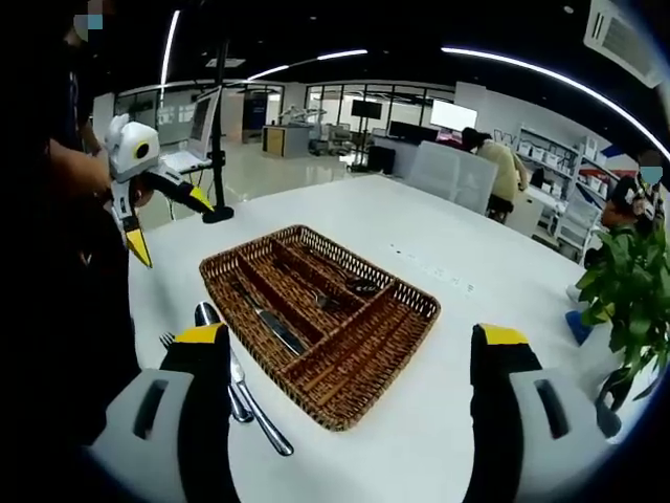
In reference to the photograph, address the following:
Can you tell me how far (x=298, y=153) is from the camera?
16.136 feet

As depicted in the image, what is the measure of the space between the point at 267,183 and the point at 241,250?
3.108 metres

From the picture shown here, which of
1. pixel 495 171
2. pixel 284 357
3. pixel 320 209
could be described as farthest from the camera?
pixel 495 171

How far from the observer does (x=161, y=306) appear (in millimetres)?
282

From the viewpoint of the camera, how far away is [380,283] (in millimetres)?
395

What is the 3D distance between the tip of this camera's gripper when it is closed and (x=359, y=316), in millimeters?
191

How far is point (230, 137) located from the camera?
16.847 ft

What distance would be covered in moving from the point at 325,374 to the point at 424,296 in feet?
0.655

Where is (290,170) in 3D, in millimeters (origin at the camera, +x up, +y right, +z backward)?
(1213, -1047, -3992)

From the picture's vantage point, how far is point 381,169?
4257 millimetres

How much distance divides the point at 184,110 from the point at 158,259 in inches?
254.31

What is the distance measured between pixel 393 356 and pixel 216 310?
29.2cm

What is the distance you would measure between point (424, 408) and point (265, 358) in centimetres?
21.2

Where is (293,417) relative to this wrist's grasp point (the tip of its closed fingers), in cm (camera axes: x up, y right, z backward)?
(-16.3, -7.4, -6.3)

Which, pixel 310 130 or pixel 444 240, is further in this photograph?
pixel 310 130

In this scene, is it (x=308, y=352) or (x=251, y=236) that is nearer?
(x=308, y=352)

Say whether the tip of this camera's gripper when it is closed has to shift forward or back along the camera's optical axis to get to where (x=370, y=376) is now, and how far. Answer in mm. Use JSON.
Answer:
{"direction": "forward", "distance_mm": 124}

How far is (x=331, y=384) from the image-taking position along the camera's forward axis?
23.6cm

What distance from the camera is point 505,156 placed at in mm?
1564

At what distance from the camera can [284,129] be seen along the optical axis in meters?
4.380

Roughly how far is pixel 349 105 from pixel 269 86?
2420 mm

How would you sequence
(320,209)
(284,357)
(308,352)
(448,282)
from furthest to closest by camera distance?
1. (320,209)
2. (448,282)
3. (284,357)
4. (308,352)

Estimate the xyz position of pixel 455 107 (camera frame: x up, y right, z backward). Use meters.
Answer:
(1.572, 1.361, -2.174)

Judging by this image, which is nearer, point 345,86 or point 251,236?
point 251,236

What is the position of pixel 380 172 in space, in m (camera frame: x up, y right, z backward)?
(1.241, 0.693, -4.290)

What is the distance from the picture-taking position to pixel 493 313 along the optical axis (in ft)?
1.194

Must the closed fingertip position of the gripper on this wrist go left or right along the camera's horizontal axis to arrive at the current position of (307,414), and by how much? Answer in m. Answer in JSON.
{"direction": "left", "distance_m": 0.058}
